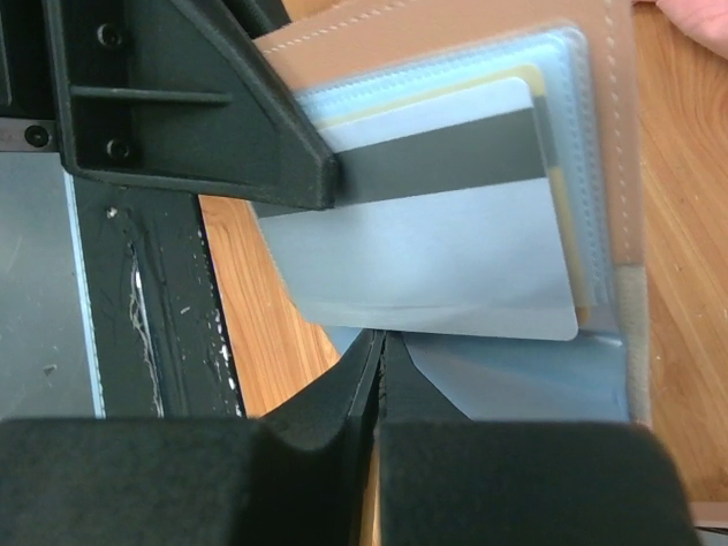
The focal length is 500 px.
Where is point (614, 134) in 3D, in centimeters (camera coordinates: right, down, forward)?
(4.2, -2.3, 8.0)

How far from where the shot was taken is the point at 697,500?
0.769 feet

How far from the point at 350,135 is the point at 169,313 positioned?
1.063ft

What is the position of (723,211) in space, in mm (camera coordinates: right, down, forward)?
(195, -33, 252)

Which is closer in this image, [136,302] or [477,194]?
[477,194]

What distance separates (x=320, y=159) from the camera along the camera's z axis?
112 millimetres

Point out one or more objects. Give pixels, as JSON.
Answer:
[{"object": "blue pocket", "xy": [517, 392]}]

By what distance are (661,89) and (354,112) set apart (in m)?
0.26

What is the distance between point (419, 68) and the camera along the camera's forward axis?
3.73 inches

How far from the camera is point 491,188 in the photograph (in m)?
0.09

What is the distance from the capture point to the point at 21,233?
48.2 centimetres

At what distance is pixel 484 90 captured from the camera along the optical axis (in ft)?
0.28

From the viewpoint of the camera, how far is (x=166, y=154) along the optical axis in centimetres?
14.5

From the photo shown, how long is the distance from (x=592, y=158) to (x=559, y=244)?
0.052 feet

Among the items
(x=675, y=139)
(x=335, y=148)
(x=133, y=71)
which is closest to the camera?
(x=335, y=148)

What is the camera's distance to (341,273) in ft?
0.41

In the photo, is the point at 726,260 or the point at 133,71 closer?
the point at 133,71

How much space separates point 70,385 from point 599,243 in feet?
1.46
